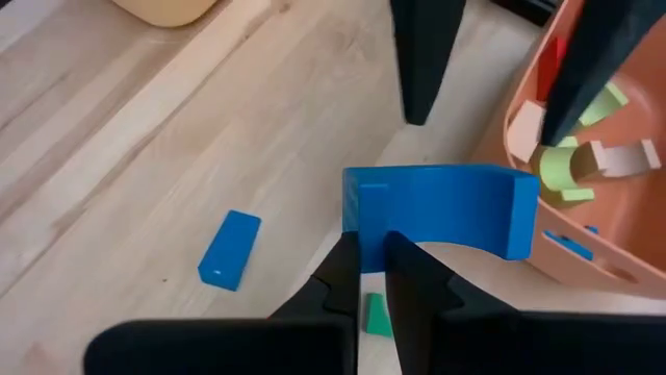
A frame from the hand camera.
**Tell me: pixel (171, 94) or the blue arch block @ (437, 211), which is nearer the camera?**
The blue arch block @ (437, 211)

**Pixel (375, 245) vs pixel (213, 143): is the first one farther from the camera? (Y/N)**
N

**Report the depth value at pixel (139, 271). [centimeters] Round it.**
28 cm

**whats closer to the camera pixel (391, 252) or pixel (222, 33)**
Pixel (391, 252)

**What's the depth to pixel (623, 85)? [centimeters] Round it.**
35 cm

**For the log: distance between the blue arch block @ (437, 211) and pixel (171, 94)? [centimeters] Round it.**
31 cm

